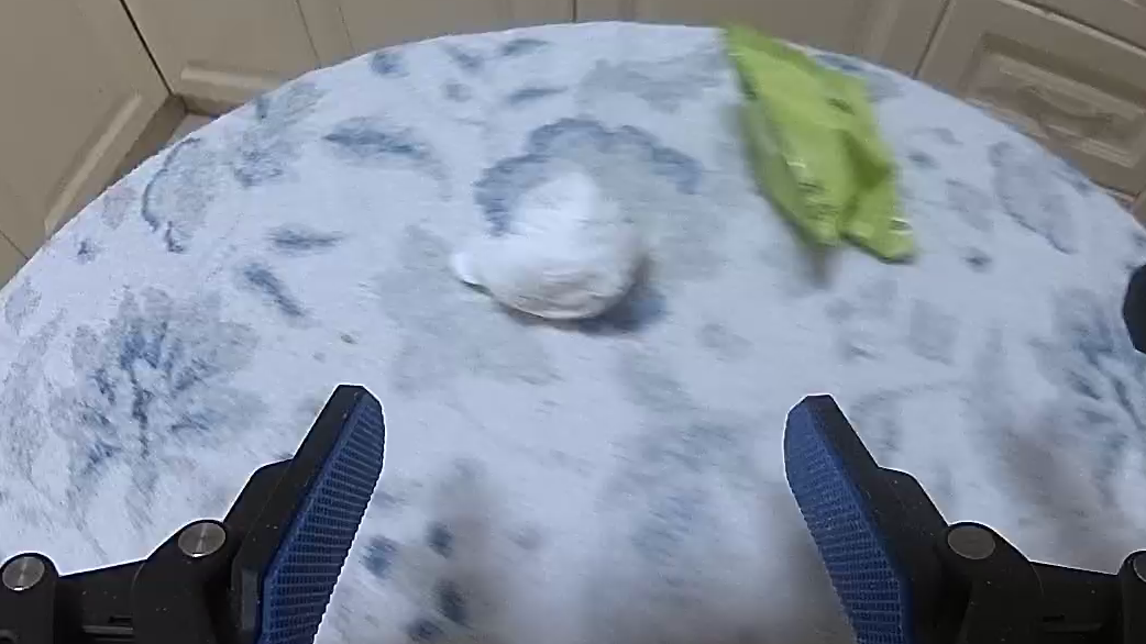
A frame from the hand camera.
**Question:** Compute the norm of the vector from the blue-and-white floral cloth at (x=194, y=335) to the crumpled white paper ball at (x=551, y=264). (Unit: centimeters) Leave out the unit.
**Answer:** 11.7

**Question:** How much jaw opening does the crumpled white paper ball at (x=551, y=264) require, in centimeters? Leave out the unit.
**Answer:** 4.3

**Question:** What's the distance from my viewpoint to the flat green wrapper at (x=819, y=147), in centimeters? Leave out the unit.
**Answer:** 18.6

